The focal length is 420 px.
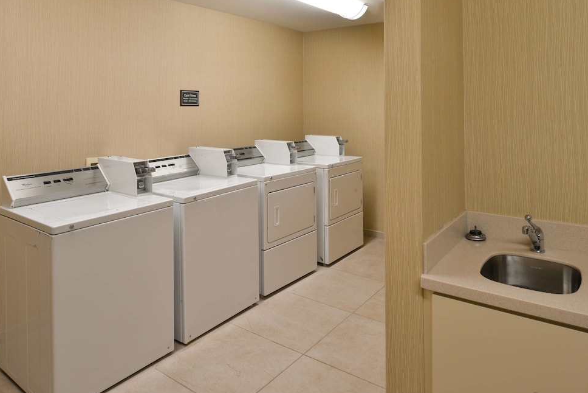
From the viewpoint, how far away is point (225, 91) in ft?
13.1

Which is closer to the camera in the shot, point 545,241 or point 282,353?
point 545,241

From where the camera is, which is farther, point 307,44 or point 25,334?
point 307,44

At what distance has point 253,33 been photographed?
4243mm

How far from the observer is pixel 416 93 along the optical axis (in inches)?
58.2

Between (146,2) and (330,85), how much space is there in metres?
2.32

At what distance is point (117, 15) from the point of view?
9.95 ft

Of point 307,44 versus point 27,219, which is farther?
point 307,44

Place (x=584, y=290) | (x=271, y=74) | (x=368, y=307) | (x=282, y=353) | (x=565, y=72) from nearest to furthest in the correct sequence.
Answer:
(x=584, y=290)
(x=565, y=72)
(x=282, y=353)
(x=368, y=307)
(x=271, y=74)

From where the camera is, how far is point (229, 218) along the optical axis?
9.49 feet

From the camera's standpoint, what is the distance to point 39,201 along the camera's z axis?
243 centimetres

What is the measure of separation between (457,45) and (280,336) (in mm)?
2020

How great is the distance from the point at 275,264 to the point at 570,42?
2.42m

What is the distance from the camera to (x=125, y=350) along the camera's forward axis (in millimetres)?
2313

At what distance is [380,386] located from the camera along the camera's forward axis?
2.25m

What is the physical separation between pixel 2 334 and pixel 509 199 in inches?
110

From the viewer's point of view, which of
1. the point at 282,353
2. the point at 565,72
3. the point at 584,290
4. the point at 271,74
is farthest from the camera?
the point at 271,74

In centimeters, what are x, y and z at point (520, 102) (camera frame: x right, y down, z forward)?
(101, -42, 185)

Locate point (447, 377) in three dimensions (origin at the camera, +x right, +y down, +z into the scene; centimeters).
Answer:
(55, 65, 150)

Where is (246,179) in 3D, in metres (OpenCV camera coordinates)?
(-0.36, -0.13, 3.16)

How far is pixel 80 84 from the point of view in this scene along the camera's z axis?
285cm

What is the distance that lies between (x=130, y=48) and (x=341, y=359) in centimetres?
265

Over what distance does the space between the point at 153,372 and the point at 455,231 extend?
1847mm
